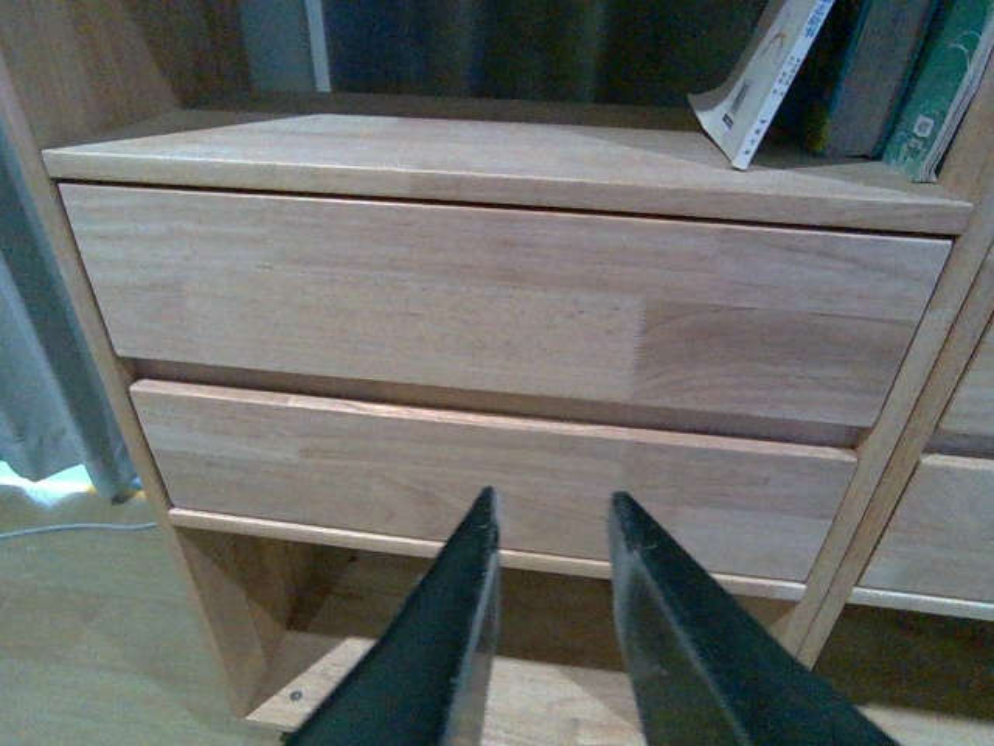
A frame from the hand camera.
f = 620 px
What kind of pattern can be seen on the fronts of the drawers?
They show a natural wood grain with joined patches of slightly different tones.
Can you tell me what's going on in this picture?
A gripper with two dark fingers faces a light wooden cabinet with wide drawers and a few books on the shelf above, with a grey-blue curtain off to the left.
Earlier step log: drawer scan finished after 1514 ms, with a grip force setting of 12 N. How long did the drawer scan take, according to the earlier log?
The drawer scan took 1514 ms.
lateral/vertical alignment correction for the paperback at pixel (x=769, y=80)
0.157 meters right, then 0.041 meters up.
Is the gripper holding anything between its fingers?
No, nothing.
